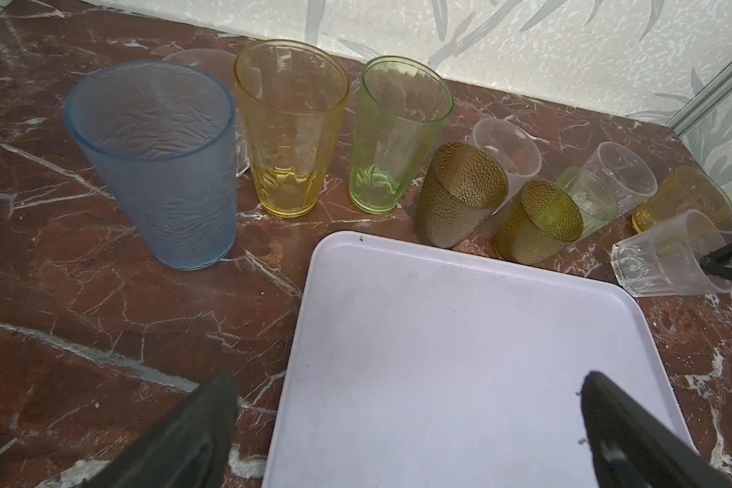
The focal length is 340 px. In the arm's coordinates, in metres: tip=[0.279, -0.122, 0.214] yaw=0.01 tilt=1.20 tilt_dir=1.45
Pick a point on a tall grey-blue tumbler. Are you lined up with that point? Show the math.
Tall grey-blue tumbler: at (146, 113)
Going straight down, the gripper lands at: (317, 464)
Offset right in the image ≈ -0.162 m
Offset up in the image ≈ 0.175 m
Image right, in the arm's axes = (cos(yaw), sin(yaw)) = (cos(0.01), sin(0.01)) = (1.000, 0.010)
Image up, in the arm's axes = (-sin(yaw), cos(yaw)) = (-0.010, 1.000)
Move = offset right · image right + offset up · image up = -0.162 · (1.000, 0.010) + 0.175 · (-0.010, 1.000) = (-0.164, 0.173) m
Goal = tip + move = (0.279, -0.122) + (-0.164, 0.173) = (0.115, 0.051) m
Length of the move = √((-0.164)² + 0.173²) = 0.238 m
Lined up (within 0.02 m)? 0.238 ≥ 0.02, so no
